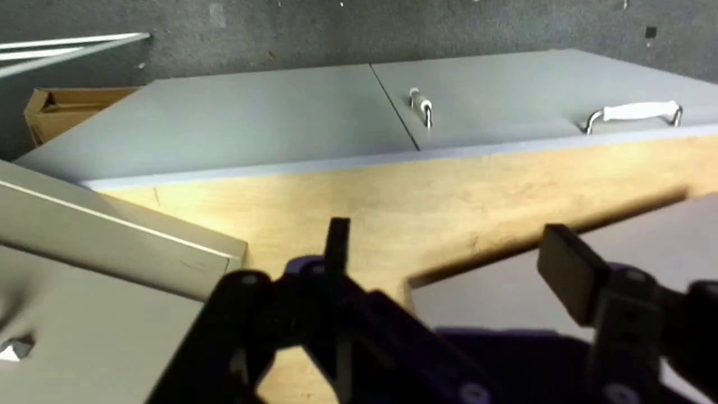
The camera sees the surface at (668,56) at a depth of 133 centimeters.
Going straight from the surface at (184,31) to the surface at (351,41) covers 47 centimeters.
Relative to the camera, the surface at (454,30) sits at a depth of 121 centimeters.
The 3D distance between the surface at (199,63) and the surface at (182,44) comes to 7 centimeters.
Judging by eye, the surface at (413,44) is 121 centimeters from the camera.
From the viewpoint of this photo, the surface at (182,44) is 115 centimeters away.
The distance of the surface at (413,44) from the surface at (454,30) is about 13 centimeters.
